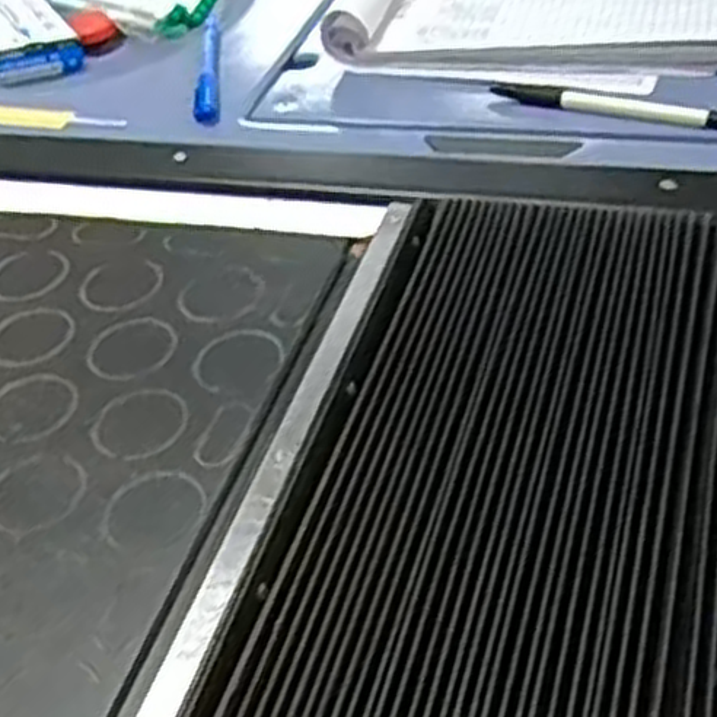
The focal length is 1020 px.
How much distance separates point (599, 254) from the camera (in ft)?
1.60

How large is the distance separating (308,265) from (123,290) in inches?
3.69

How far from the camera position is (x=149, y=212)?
57.3 cm

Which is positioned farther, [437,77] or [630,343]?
[437,77]

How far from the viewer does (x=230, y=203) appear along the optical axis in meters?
0.57

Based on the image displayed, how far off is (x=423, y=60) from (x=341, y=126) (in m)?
0.07

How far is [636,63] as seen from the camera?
61.0 centimetres

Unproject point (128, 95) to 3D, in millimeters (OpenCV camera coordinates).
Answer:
(-146, -168, 676)

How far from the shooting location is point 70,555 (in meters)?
0.40

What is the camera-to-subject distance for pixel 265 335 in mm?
483

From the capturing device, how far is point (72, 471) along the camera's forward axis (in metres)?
0.44

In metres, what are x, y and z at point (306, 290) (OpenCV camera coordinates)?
(-0.025, -0.033, 0.505)

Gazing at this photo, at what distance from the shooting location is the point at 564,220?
1.670ft

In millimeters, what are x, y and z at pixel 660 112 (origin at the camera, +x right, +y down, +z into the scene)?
(169, -137, 568)

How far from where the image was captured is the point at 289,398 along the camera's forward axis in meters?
0.44

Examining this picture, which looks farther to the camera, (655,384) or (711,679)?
(655,384)

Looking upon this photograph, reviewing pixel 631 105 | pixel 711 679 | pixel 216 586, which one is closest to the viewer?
pixel 711 679

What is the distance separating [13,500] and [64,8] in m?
0.54

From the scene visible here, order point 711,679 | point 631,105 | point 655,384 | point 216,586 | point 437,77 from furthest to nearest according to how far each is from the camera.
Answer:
1. point 437,77
2. point 631,105
3. point 655,384
4. point 216,586
5. point 711,679

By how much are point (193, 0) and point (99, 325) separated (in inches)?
15.93

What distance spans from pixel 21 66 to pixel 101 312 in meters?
0.33

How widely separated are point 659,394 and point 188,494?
0.20m
